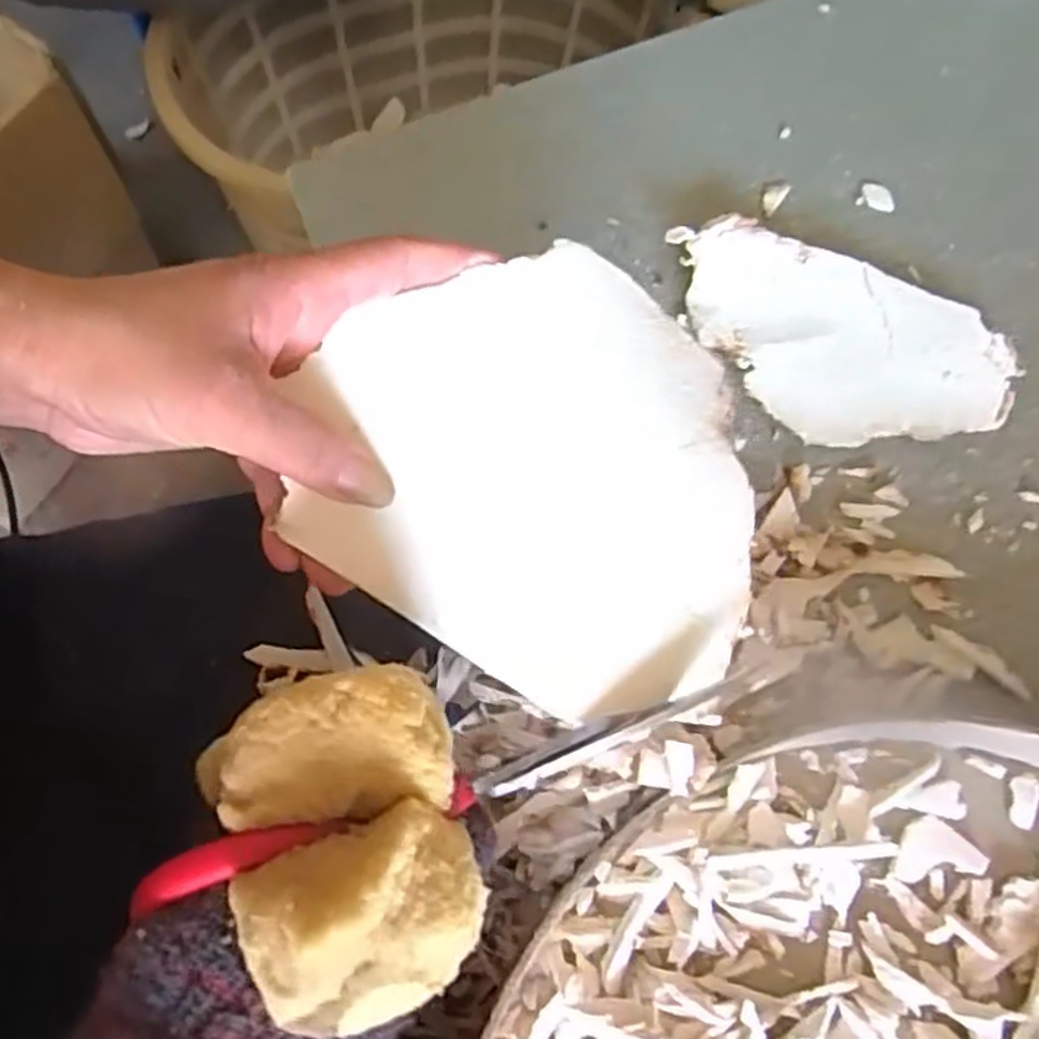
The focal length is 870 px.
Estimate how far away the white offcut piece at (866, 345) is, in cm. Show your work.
Edge pixels: (667, 240), (1020, 374)
Physical size ≈ 16.6 cm
Size in pixels = √((1020 − 667)² + (374 − 240)²) = 378 px
Distance from the camera = focal length × physical size ÷ size in pixels = 870 × 16.6 ÷ 378 = 38.2 cm
